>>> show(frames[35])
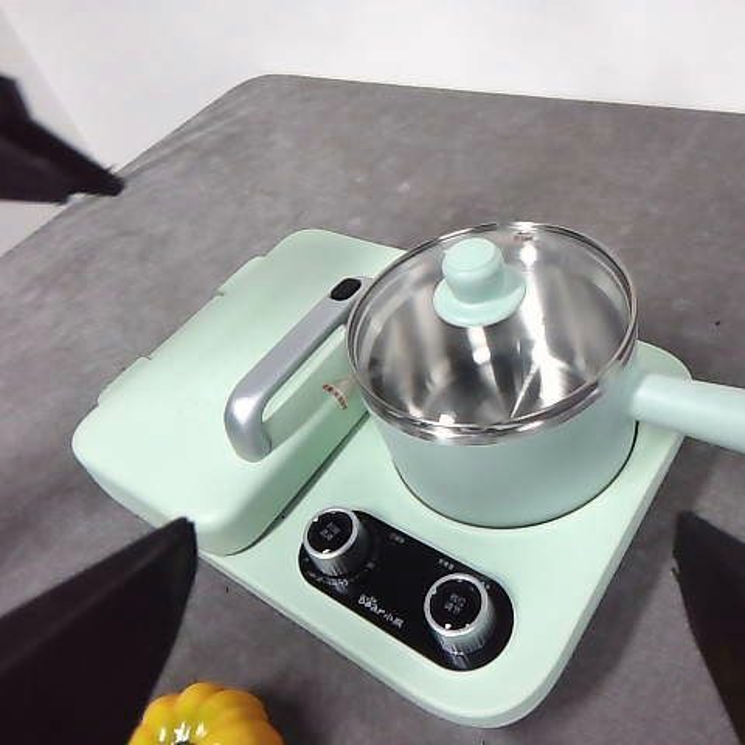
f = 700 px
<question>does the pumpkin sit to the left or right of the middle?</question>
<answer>left</answer>
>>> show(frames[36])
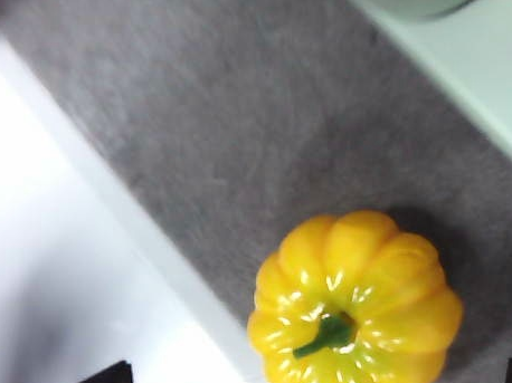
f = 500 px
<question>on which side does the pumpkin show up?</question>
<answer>right</answer>
